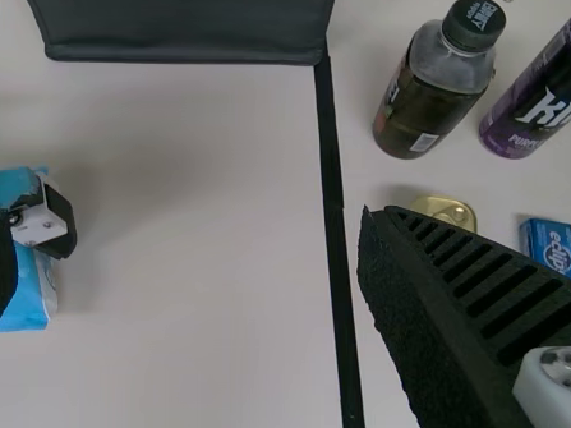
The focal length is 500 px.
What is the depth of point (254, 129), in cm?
51.1
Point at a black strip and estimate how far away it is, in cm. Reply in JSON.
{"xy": [334, 178], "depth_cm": 48.9}
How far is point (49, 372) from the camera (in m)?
0.41
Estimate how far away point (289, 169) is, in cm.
49.2
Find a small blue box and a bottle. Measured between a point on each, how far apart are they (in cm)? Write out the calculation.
Small blue box: pixel (547, 240), depth: about 43.3 cm
Bottle: pixel (445, 72), depth: about 38.5 cm
Difference across the image: about 17.5 cm
Depth difference = 43.3 - 38.5 = 4.8 cm
Straight-line distance = sqrt(difference across the image^2 + depth difference^2) = sqrt(17.5^2 + 4.8^2) = 18.1 cm
